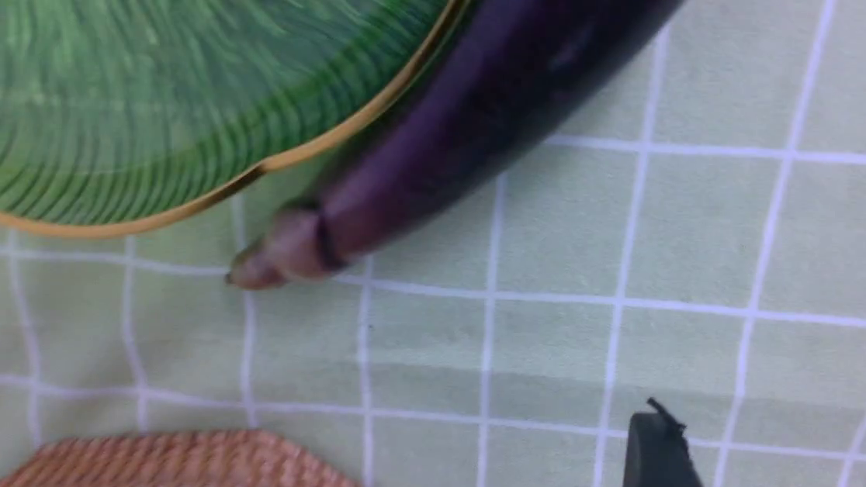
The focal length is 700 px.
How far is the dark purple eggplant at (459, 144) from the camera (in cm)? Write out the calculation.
True size ≈ 2.9 cm
Edge pixels: (412, 92), (489, 178)
Size in the image = √((489 − 412)² + (178 − 92)²) = 115 px
Distance = focal length × true size / size in the image = 700 × 2.9 / 115 = 17.7 cm
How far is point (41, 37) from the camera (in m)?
0.208
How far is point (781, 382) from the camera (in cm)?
22.5
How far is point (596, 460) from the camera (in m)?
0.237
